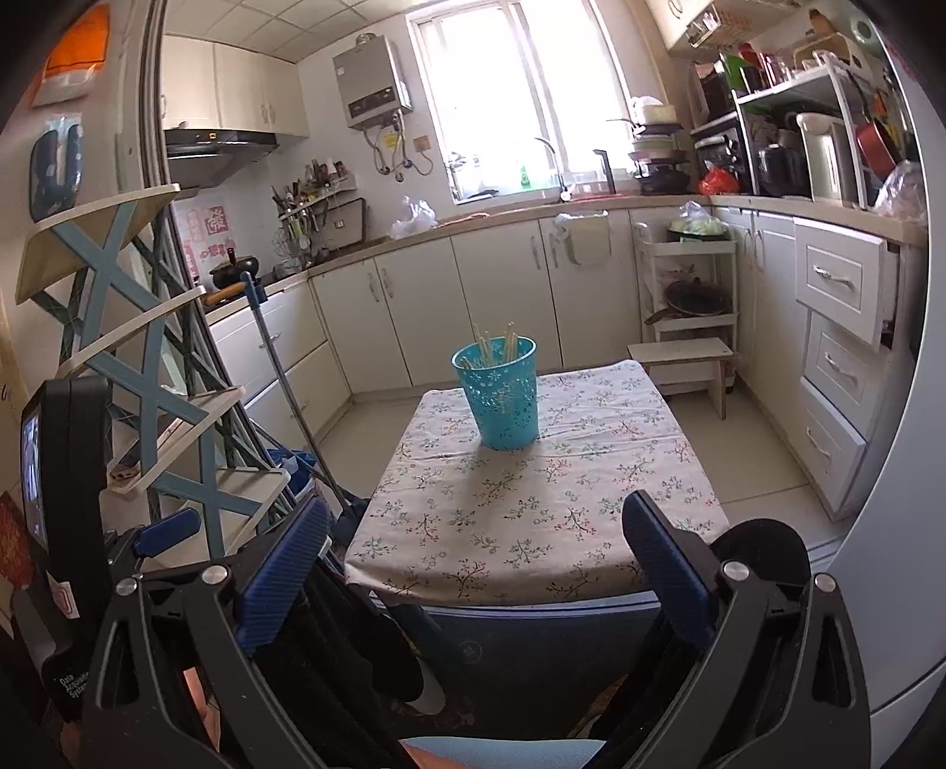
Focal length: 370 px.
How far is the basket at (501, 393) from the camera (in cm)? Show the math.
Physical size: about 10.8 cm
Edge pixels: (467, 400), (535, 390)
Size in pixels = sqrt((535 - 467)^2 + (400 - 390)^2) = 69 px
Depth = focal length * physical size / size in pixels = 370 * 10.8 / 69 = 57.9 cm
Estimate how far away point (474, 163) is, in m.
1.727
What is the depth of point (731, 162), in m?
0.992
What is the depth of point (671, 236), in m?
1.097
